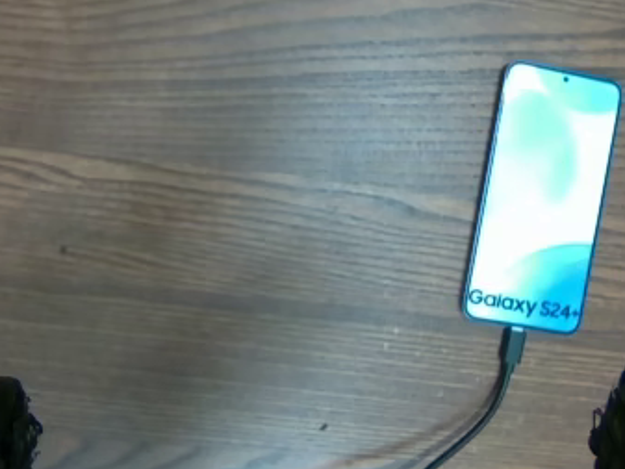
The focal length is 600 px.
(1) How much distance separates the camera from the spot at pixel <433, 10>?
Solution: About 355 millimeters from the camera.
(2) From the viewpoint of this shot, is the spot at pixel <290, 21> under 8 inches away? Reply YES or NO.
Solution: NO.
